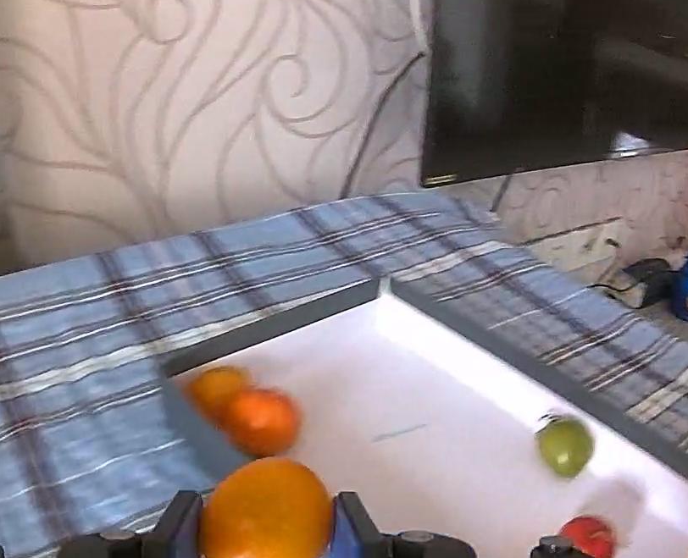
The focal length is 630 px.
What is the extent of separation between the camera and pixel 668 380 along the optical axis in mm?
412

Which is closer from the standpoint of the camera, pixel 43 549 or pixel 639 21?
pixel 43 549

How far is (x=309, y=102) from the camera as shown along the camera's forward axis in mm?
703

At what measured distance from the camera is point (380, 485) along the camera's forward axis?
31.1cm

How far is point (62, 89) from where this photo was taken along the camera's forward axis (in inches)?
21.17

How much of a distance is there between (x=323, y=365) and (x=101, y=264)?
0.203 meters

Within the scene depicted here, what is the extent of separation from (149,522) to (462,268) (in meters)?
0.341

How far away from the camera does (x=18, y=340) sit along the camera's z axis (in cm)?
39.6

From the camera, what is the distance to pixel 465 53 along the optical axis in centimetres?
68.6

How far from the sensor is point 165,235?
67.0 centimetres

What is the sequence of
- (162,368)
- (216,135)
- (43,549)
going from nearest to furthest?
(43,549) < (162,368) < (216,135)

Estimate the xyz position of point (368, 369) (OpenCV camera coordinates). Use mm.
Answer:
(15, 56, 394)

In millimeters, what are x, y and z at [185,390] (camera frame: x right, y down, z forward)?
(-87, 61, 338)

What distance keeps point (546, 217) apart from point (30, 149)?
0.819 meters

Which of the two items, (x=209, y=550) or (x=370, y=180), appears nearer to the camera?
(x=209, y=550)

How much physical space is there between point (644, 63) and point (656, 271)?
0.544 m

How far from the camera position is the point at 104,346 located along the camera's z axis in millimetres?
406

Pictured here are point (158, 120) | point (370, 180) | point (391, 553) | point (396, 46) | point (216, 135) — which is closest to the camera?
point (391, 553)

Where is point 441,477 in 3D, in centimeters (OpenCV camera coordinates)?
(5.2, 10.2, 31.8)

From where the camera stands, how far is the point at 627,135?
95.7 cm

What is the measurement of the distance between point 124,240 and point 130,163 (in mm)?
85

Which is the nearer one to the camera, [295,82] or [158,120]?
[158,120]

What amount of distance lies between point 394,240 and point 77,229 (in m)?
0.318
